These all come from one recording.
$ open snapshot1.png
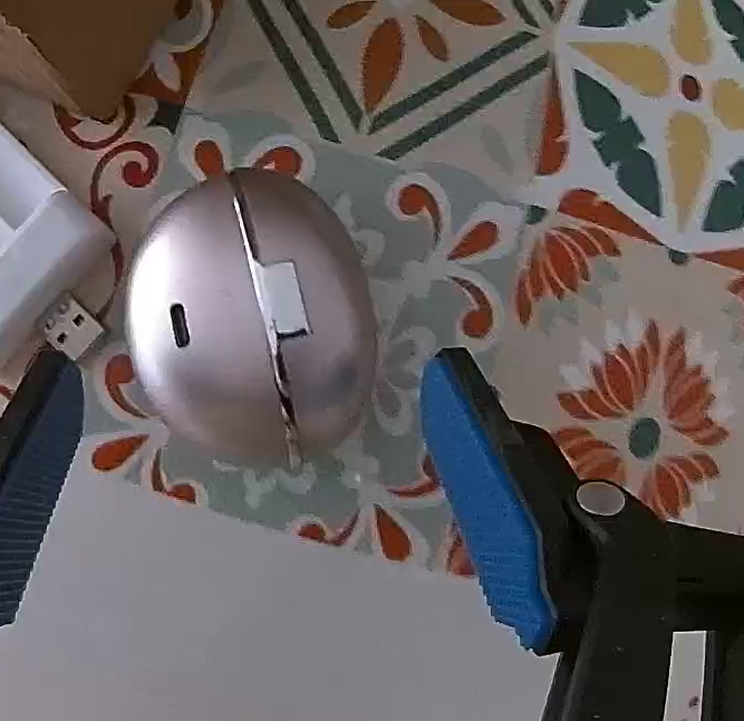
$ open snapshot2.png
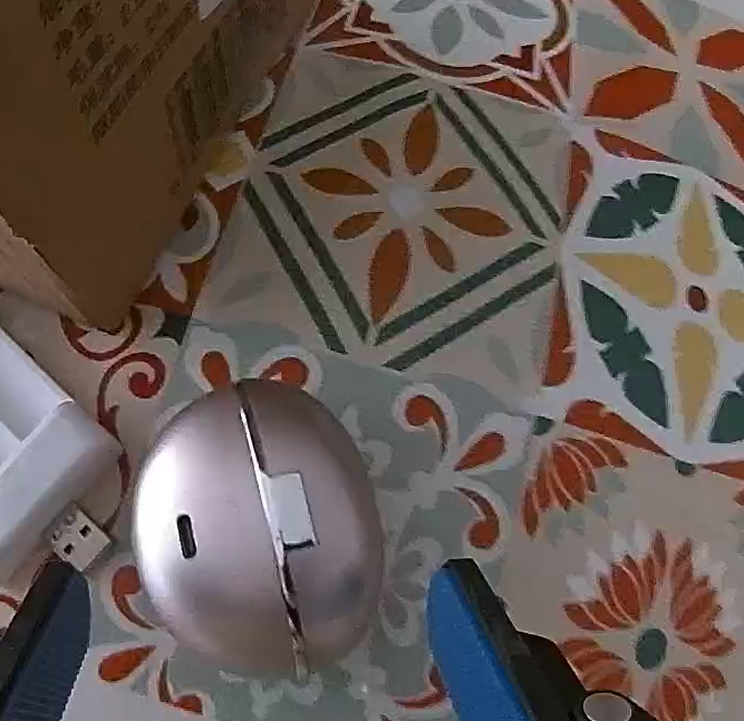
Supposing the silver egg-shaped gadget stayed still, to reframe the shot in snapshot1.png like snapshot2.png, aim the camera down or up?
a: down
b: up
b
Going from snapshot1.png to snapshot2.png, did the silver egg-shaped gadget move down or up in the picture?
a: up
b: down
b
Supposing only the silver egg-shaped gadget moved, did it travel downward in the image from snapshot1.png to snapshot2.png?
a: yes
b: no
a
